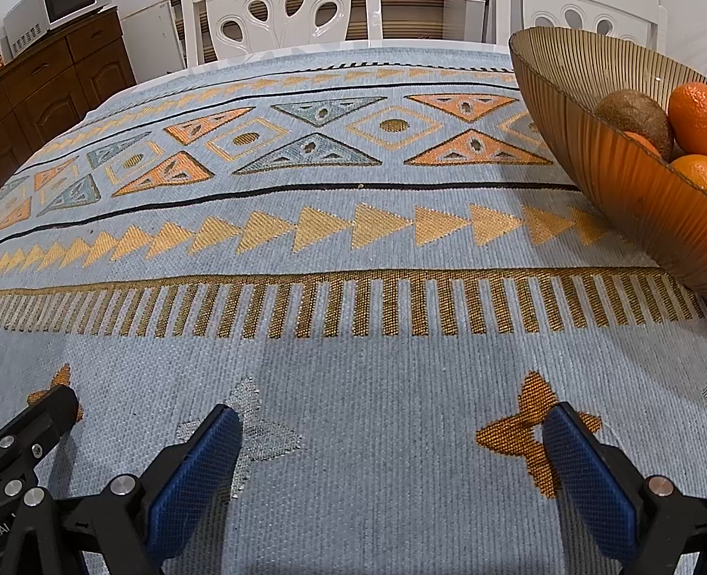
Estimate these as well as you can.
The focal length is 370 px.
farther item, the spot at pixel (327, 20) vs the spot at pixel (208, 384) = spot at pixel (327, 20)
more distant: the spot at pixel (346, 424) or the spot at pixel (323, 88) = spot at pixel (323, 88)
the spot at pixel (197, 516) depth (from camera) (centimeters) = 7
